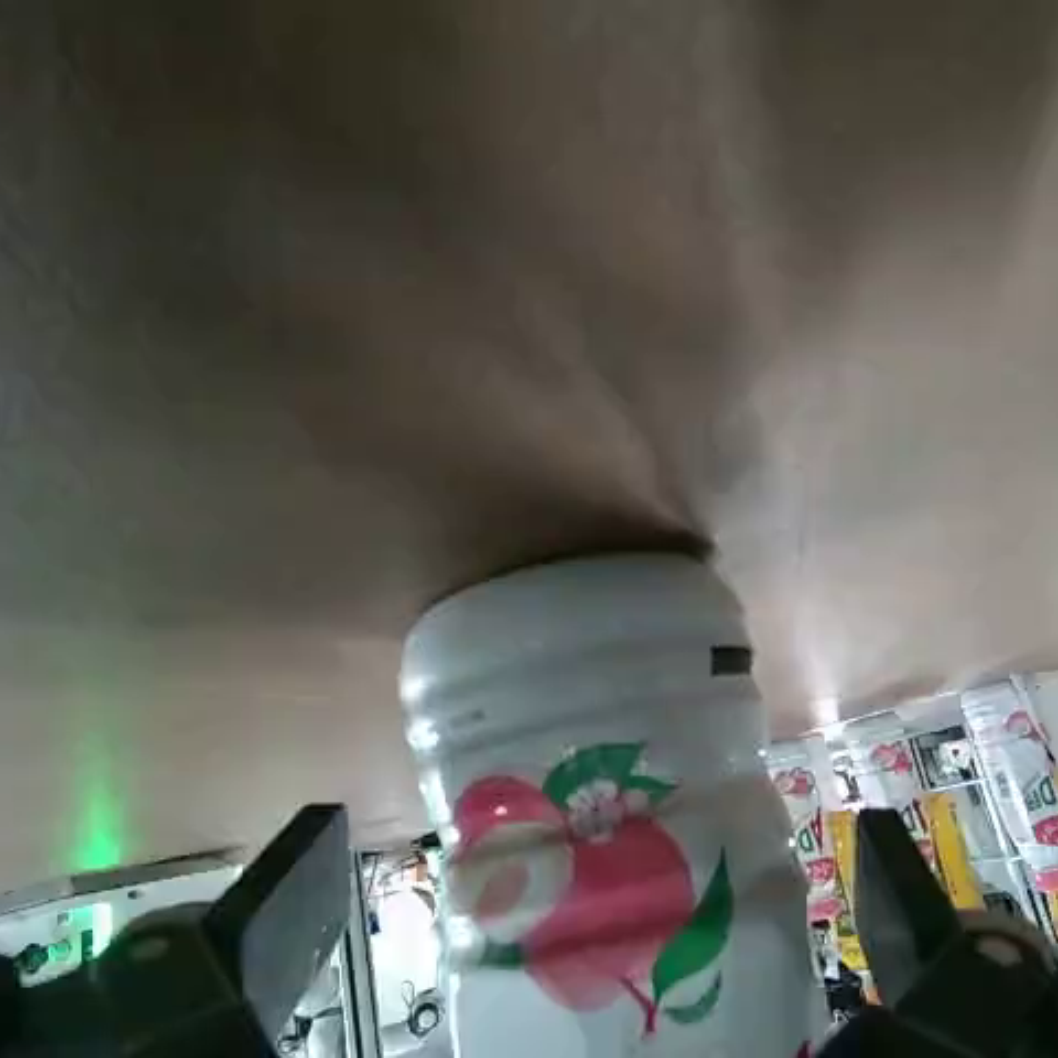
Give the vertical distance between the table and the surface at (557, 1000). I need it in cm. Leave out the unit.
6
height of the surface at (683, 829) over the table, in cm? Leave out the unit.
4
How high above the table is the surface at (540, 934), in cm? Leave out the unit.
5
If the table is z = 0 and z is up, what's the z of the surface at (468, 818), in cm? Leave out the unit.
4
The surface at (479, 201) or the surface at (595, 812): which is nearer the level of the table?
surface at (479, 201)
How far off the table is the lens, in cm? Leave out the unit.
4
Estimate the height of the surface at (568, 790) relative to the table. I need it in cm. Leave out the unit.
4
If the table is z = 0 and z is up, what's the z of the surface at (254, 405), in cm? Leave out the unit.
0
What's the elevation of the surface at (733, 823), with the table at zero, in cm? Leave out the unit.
5
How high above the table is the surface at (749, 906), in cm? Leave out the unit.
6
